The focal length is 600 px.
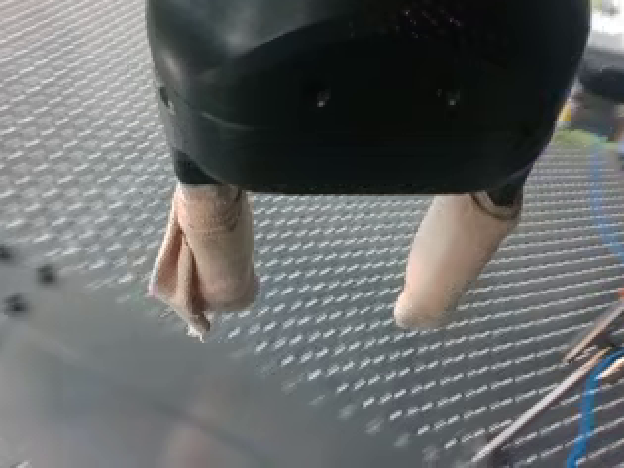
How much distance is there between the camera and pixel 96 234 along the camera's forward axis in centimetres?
41.4

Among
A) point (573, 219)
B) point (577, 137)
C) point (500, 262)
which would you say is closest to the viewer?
point (500, 262)

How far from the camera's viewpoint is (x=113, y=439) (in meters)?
0.32

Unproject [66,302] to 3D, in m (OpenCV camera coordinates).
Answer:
(-0.151, 0.042, 0.366)

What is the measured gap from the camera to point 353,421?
0.38 m

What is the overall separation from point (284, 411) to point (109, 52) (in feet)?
1.33

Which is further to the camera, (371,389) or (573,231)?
(573,231)

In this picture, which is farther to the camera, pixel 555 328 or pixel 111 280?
pixel 555 328

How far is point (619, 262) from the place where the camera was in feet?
2.18

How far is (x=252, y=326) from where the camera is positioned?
0.41 metres

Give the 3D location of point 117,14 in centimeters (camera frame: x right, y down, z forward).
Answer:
(-20.8, -23.4, 64.9)

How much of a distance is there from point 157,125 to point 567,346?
40.5 cm

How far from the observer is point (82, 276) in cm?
38.4

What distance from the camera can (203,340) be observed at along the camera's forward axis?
1.257 feet

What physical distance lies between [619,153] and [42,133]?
79.6 cm

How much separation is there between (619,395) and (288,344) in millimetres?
290

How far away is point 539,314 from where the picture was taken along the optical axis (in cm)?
54.0

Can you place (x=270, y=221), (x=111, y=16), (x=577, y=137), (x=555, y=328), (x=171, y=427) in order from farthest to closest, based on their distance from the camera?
(x=577, y=137) → (x=111, y=16) → (x=555, y=328) → (x=270, y=221) → (x=171, y=427)

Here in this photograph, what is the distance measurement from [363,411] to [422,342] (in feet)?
0.30

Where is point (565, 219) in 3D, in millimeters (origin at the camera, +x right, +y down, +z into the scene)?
(288, -17, 692)

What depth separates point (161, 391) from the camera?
1.135ft

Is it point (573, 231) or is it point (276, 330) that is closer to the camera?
point (276, 330)

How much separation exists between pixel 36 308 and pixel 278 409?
157 millimetres
